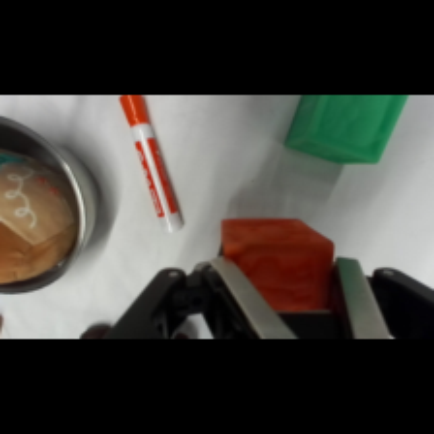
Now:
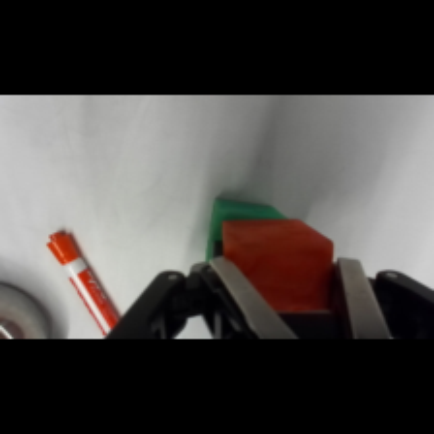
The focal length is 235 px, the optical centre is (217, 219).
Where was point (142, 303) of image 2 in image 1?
on the gripper
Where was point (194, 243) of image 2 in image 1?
[273, 130]
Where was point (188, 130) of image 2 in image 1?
out of view
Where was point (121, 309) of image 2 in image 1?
[179, 195]
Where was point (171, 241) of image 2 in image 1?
[249, 124]
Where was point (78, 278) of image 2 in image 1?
[147, 143]
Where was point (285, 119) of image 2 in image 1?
out of view
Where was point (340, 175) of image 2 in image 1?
out of view
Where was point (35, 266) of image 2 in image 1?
[97, 131]
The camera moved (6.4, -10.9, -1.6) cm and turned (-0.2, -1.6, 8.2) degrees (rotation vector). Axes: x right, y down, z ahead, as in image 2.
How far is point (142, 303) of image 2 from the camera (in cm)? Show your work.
In image 1: it moves with the camera, so can't triangulate
Depth: about 9.0 cm
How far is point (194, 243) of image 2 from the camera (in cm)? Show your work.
In image 1: (273, 130)
Lens distortion: small
Without the rotation = (273, 130) rotated by (0.2, 1.6, -8.2) degrees = (267, 121)
Disparity in y = 121 - 243 = -122 px
Pixels from centre = 121 - 219 = -98 px
Depth = (focal length * move down - pixels from centre * move ahead) / disparity = (235 * (-10.9) - (-98) * (-1.6)) / (-122) = (-2561.5 - 156.8) / (-122) = -2718.3 / (-122) = 22.3 cm
